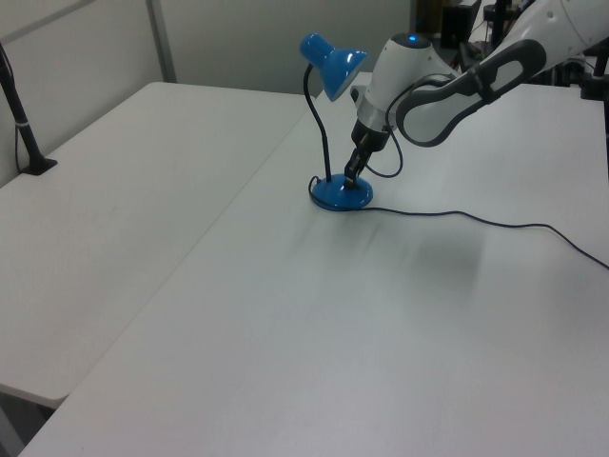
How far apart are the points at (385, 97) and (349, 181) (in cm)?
23.2
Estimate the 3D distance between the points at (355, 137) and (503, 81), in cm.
33.0
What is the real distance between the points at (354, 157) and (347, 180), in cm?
8.4
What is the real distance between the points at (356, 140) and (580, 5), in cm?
45.7
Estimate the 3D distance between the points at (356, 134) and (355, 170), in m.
0.072
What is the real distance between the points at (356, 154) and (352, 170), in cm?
3.4
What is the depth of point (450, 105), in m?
0.948
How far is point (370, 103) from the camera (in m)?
1.091
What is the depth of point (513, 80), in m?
0.903
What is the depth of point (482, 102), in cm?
93.3
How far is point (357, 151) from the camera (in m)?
1.166
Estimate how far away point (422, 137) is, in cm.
98.6
